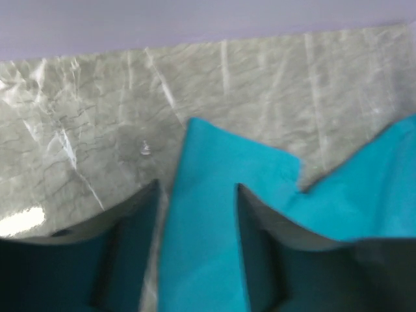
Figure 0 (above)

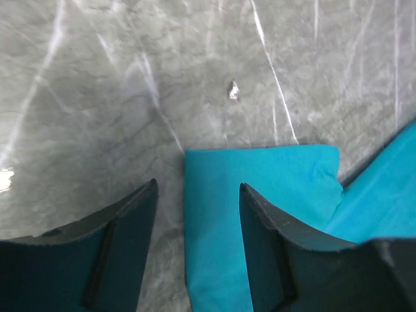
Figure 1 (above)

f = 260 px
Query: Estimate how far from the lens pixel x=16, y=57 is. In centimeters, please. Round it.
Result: 12 centimetres
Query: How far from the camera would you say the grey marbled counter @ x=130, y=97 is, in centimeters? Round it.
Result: 15 centimetres
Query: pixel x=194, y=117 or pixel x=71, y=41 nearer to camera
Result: pixel x=71, y=41
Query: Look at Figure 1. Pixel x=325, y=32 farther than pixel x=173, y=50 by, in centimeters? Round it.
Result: 7 centimetres
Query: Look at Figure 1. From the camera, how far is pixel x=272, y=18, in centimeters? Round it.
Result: 20 centimetres
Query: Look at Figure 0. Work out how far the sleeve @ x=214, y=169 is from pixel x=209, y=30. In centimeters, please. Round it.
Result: 14 centimetres
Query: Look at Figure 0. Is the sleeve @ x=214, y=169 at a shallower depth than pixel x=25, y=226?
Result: no
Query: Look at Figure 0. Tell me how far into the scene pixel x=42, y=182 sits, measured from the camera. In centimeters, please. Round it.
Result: 19 centimetres
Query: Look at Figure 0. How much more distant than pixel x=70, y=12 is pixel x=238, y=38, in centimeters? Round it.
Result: 11 centimetres
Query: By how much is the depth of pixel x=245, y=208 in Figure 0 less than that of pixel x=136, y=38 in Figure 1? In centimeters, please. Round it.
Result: 4 centimetres
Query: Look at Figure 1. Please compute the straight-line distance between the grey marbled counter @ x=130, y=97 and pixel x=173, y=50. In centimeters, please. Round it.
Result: 4 centimetres
